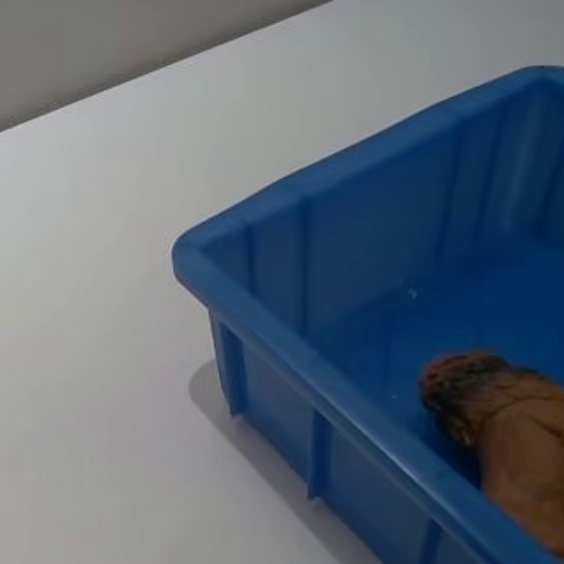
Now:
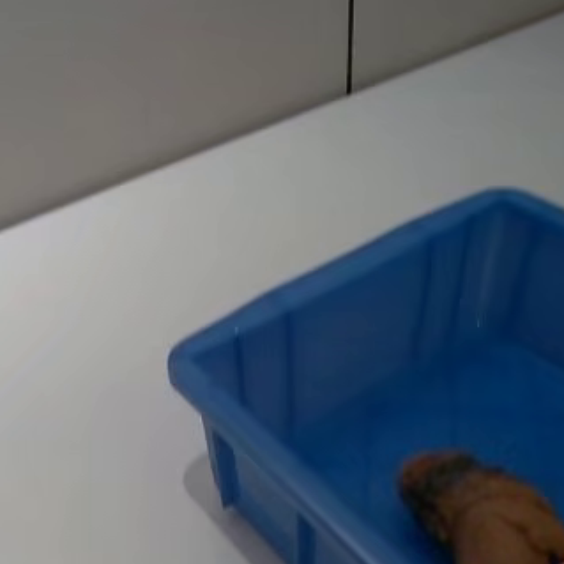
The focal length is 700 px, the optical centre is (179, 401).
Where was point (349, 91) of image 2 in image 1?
out of view
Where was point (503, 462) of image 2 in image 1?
[532, 367]
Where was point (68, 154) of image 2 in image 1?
[64, 48]
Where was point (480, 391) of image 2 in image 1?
[508, 294]
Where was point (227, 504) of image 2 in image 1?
[235, 414]
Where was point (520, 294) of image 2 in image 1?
[556, 187]
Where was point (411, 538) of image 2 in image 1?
[432, 446]
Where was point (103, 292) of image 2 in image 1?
[103, 196]
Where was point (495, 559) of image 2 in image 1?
[526, 464]
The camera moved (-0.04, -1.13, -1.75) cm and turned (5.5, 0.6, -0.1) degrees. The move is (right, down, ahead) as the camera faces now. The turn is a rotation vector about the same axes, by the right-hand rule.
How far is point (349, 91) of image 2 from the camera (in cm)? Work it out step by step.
Match in image 1: out of view, so can't triangulate
Depth ≈ 56.2 cm
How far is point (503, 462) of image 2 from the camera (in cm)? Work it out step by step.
Match in image 1: (532, 367)
Lens distortion: small
With the camera's turn undone = (532, 367) rotated by (-5.5, -0.6, 0.1) degrees = (523, 435)
Shift in y = 435 - 462 = -27 px
Pixels from centre = 435 - 401 = 34 px
Depth = (focal length · move down - pixels from centre · move ahead) / shift = (700 · (-1.13) - 34 · (-1.75)) / (-27) = (-791 - (-59.5)) / (-27) = -731.5 / (-27) = 27.1 cm
